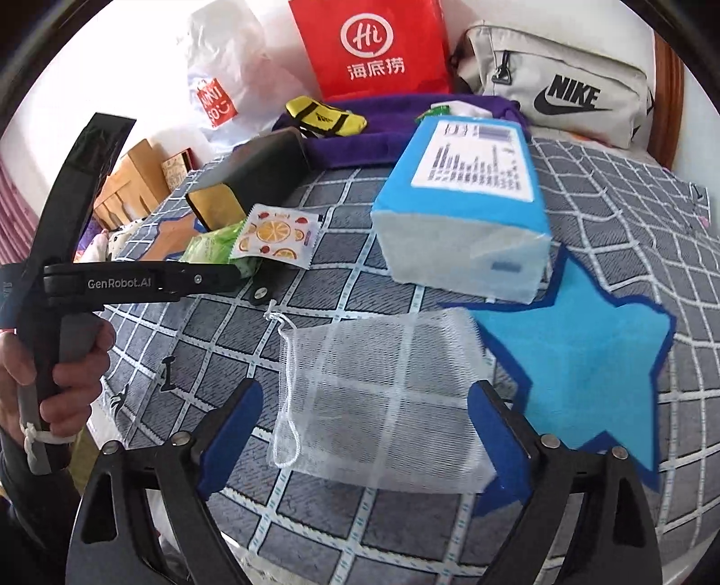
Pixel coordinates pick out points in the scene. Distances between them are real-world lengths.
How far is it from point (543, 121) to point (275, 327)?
1.518 feet

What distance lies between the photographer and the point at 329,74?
0.354 metres

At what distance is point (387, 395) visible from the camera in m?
0.129

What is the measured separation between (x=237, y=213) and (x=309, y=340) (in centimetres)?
15.0

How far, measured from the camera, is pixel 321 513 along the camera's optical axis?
10.0 centimetres

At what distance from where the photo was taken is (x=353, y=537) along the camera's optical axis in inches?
3.55

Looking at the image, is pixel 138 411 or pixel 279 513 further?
pixel 138 411

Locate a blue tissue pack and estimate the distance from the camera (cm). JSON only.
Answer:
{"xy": [464, 203], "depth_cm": 11.8}

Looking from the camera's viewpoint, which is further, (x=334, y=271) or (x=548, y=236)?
(x=334, y=271)

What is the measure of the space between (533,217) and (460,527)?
14.0 centimetres

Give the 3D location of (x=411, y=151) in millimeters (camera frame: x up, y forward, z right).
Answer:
(101, 159, 30)

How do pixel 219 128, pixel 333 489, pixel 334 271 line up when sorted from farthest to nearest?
1. pixel 219 128
2. pixel 334 271
3. pixel 333 489

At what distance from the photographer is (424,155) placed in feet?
0.494

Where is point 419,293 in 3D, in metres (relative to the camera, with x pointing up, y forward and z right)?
(0.008, 0.161, 0.032)

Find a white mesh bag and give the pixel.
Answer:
(383, 396)

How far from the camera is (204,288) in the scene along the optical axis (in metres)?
0.152

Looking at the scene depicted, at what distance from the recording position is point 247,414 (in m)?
0.089

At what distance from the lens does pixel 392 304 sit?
159mm

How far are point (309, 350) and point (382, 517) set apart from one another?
9.7 centimetres
